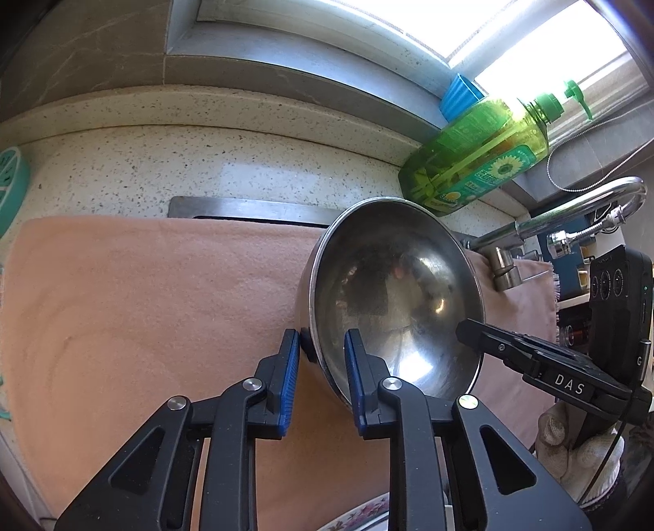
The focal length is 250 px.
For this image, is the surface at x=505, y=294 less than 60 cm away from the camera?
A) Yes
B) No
A
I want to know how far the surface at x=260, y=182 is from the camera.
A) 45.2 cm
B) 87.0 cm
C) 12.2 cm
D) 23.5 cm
D
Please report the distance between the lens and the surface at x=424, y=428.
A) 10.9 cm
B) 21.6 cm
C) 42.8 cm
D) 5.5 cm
D
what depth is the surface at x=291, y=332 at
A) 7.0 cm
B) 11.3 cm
B
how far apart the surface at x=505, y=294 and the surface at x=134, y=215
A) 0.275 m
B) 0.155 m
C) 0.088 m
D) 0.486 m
D
